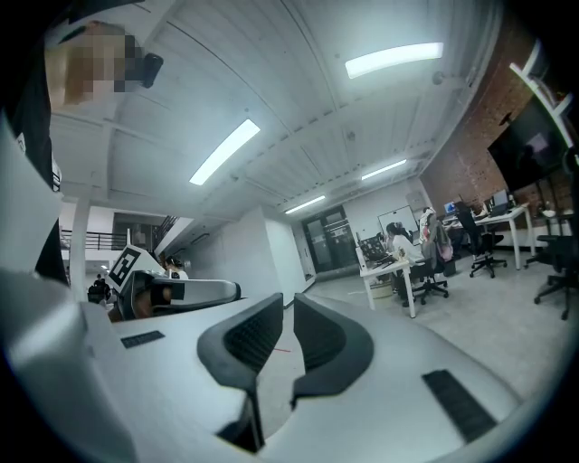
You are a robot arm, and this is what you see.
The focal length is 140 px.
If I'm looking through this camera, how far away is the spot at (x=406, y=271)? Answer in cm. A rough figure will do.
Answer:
130 centimeters
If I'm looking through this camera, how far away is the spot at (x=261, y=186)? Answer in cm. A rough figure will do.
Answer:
304 centimeters
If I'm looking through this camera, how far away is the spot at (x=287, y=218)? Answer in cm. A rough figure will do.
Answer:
493 centimeters
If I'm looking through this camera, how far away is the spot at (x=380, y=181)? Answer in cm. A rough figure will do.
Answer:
388 centimeters
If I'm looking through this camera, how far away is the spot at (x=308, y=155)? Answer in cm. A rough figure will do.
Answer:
243 centimeters
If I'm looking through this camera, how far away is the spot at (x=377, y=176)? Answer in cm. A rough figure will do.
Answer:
355 centimeters
